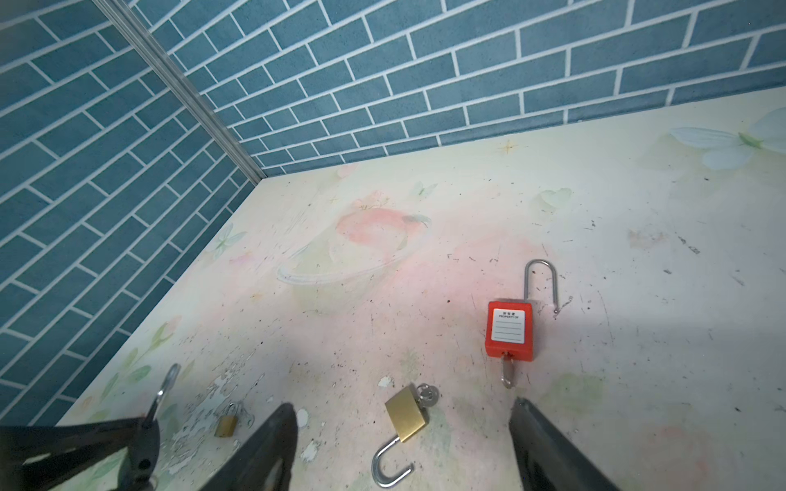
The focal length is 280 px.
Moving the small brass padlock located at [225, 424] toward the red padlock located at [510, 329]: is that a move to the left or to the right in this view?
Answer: right
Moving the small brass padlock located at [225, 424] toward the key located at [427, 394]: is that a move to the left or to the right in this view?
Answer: right
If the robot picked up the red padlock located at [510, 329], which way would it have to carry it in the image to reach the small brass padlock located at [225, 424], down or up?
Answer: down
